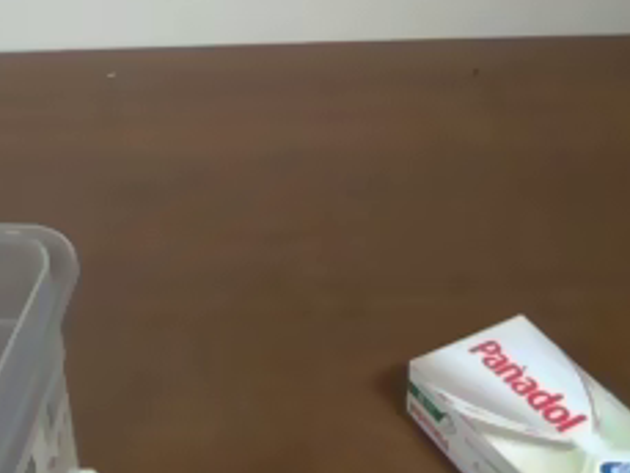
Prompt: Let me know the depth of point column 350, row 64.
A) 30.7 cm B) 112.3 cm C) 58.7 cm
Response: C

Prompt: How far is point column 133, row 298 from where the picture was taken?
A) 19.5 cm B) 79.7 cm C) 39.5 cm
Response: C

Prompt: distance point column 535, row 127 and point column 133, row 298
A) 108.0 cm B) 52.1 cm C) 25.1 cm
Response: C

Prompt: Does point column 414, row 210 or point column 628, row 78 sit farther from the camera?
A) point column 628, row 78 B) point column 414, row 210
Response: A

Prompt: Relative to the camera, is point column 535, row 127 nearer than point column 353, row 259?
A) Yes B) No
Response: B

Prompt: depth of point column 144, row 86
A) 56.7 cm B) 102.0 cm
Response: A

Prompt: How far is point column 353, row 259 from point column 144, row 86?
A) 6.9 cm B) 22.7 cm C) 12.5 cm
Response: B

